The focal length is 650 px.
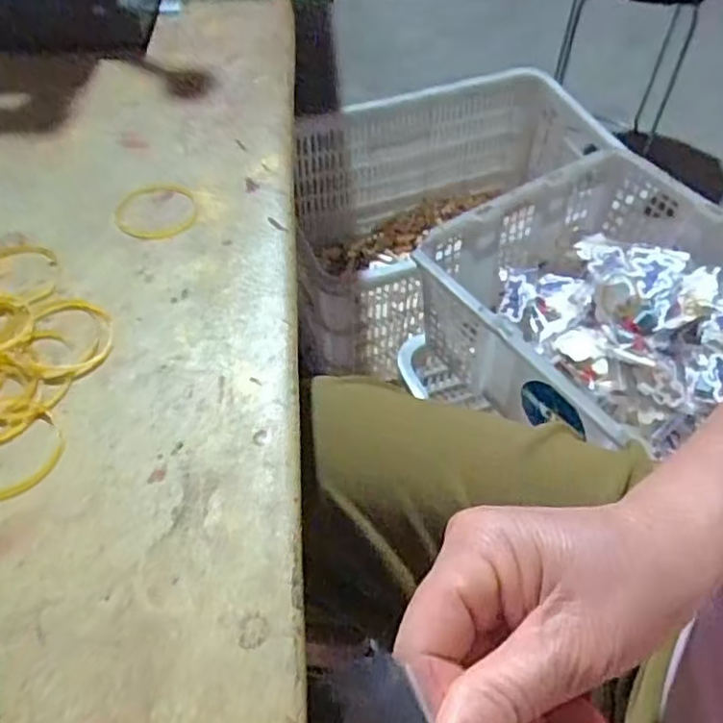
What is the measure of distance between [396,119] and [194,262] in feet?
2.71

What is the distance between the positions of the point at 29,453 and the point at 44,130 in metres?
0.23

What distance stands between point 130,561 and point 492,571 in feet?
0.48

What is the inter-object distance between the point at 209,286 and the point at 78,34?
9.03 inches

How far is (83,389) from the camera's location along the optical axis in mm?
309

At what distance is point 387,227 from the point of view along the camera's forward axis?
1311 mm

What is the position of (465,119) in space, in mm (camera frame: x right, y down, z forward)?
(183, -425, 1143)

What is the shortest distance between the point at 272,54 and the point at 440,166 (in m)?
0.84

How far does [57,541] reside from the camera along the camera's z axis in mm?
265

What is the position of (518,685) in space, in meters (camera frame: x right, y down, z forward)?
(0.048, 0.098, 0.197)

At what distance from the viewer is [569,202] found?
33.61 inches

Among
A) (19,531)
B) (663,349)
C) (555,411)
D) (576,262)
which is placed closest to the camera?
(19,531)

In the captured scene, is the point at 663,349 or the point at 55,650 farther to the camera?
the point at 663,349

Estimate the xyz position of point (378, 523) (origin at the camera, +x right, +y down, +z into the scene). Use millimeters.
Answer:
(10, 93, 372)

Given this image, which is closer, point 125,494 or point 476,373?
point 125,494

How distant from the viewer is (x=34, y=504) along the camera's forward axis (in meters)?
0.27

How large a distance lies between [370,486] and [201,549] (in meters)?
0.13

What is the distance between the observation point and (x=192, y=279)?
1.162 feet

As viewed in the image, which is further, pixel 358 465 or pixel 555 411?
pixel 555 411

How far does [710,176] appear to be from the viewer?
1.43 m

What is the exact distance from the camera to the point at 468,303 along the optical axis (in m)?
0.69

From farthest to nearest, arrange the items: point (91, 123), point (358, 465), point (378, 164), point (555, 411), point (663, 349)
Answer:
point (378, 164) → point (663, 349) → point (555, 411) → point (91, 123) → point (358, 465)

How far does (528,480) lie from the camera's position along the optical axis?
0.39 m
